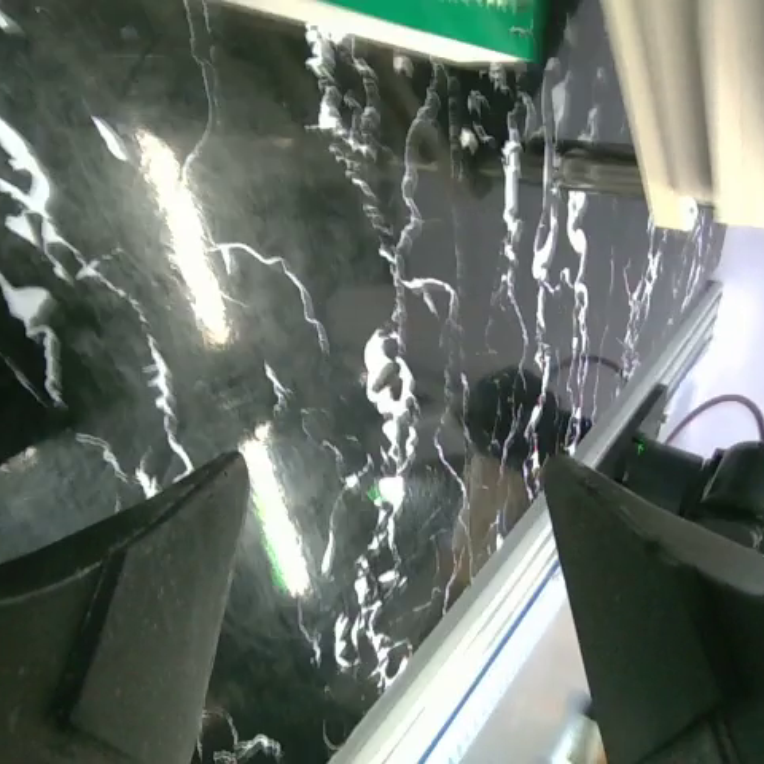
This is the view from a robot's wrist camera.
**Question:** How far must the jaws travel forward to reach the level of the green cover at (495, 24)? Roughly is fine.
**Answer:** Around 0.12 metres.

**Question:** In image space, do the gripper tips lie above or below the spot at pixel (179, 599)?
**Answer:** Above.

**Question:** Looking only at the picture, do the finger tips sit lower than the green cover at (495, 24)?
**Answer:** Yes.

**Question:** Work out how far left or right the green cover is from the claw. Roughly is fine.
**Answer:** Right 0.03 metres.

